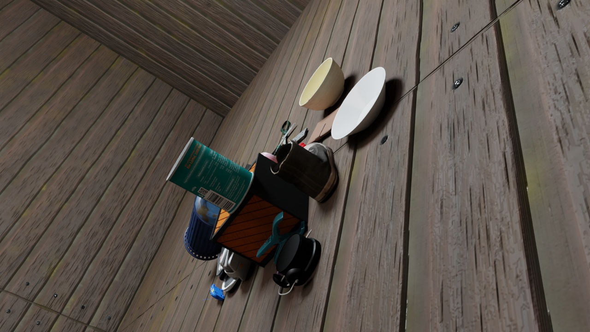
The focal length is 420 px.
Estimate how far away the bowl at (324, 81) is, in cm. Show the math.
Opposite edges: (333, 59), (300, 106)
True size ≈ 15.6 cm
Size in the image = sqrt((333 - 300)^2 + (106 - 59)^2) = 57 px
Distance from the camera = focal length * true size / size in the image = 420 * 15.6 / 57 = 114.9 cm
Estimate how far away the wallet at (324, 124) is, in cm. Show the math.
Opposite edges: (338, 108), (307, 144)
True size ≈ 12.3 cm
Size in the image = sqrt((338 - 307)^2 + (144 - 108)^2) = 48 px
Distance from the camera = focal length * true size / size in the image = 420 * 12.3 / 48 = 107.6 cm
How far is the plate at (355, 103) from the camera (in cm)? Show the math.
Opposite edges: (384, 68), (334, 139)
True size ≈ 18.1 cm
Size in the image = sqrt((384 - 334)^2 + (139 - 68)^2) = 87 px
Distance from the camera = focal length * true size / size in the image = 420 * 18.1 / 87 = 87.4 cm
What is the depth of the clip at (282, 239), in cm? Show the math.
Opposite edges: (282, 211), (259, 257)
True size ≈ 10.6 cm
Size in the image = sqrt((282 - 259)^2 + (257 - 211)^2) = 51 px
Distance from the camera = focal length * true size / size in the image = 420 * 10.6 / 51 = 87.3 cm
